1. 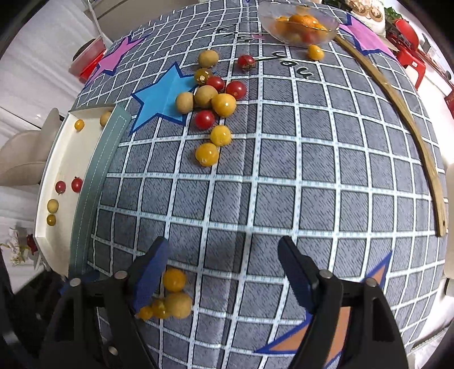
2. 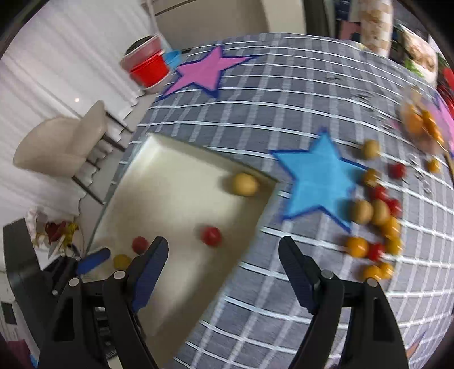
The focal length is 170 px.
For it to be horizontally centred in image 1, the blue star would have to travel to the right.
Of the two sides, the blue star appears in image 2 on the right.
